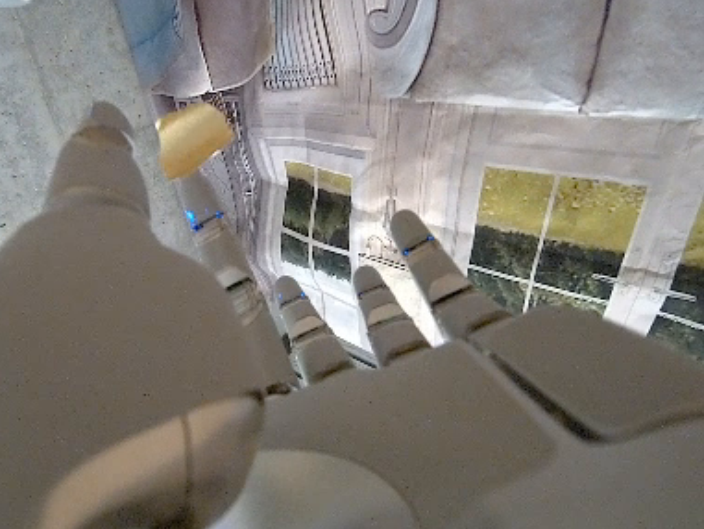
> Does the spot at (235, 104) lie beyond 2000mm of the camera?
Nope
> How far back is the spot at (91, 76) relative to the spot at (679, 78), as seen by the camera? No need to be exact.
Around 315mm, I think.
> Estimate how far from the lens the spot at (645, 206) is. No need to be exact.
Close to 493mm.
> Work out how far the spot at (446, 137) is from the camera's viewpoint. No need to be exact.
564mm or so.
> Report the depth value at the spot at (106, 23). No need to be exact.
The spot at (106, 23) sits about 763mm away.
